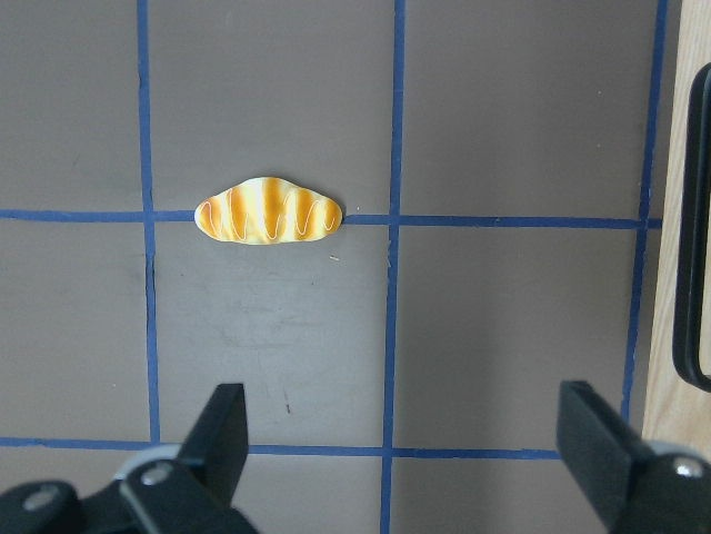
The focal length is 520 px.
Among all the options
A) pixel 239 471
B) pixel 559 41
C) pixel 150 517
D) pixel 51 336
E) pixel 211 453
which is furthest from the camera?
pixel 51 336

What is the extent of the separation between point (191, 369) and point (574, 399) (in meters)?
0.454

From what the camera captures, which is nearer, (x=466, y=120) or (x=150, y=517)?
(x=150, y=517)

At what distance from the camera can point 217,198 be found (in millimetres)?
469

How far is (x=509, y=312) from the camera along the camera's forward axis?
50.6 cm

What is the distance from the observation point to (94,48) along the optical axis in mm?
478

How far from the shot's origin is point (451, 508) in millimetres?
536

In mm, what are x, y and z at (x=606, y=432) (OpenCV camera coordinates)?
(53, 37, 115)

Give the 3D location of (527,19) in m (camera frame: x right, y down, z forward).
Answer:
(0.147, -0.222, 0.469)

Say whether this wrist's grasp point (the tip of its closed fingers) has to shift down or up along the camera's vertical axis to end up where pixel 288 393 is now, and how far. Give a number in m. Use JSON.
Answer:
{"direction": "down", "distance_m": 0.089}

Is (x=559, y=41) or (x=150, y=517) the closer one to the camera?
(x=150, y=517)

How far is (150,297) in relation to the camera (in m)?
0.510

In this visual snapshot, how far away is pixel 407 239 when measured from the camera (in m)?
0.498

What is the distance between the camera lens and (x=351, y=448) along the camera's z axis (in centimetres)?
52.9

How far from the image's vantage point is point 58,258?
50.6 cm

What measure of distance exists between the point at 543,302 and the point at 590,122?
17.3cm

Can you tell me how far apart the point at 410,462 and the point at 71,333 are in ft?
1.193

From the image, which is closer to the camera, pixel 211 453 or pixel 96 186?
pixel 211 453

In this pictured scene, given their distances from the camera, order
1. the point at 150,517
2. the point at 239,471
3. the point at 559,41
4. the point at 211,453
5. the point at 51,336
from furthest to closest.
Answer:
1. the point at 51,336
2. the point at 559,41
3. the point at 239,471
4. the point at 211,453
5. the point at 150,517

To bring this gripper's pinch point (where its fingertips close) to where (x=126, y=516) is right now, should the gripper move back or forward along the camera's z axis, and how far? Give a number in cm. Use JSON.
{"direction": "back", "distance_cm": 6.7}

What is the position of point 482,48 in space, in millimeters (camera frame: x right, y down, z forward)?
(107, -197, 473)

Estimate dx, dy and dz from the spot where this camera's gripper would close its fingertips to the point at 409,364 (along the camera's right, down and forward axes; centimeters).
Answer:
(3.3, 5.9, 35.6)

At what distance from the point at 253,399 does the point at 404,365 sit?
0.511 ft

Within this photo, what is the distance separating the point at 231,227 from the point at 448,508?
35.8 centimetres

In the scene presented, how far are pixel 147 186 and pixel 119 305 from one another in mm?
121

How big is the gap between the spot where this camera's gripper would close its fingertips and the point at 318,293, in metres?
0.352

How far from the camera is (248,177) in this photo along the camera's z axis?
492 millimetres
